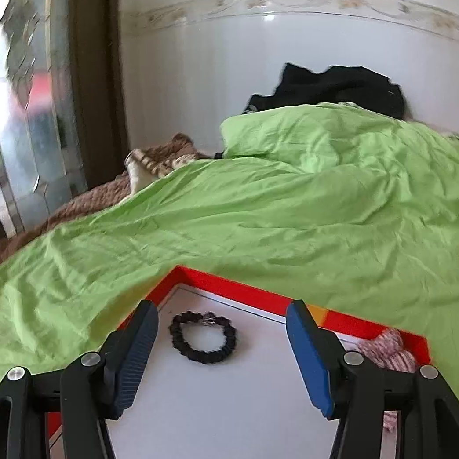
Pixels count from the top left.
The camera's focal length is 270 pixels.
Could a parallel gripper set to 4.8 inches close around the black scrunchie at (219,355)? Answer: yes
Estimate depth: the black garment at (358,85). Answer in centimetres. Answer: Approximately 54.4 centimetres.
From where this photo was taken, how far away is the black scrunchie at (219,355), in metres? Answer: Roughly 0.208 metres.
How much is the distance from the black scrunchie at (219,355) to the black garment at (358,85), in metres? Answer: Estimated: 0.677 metres.
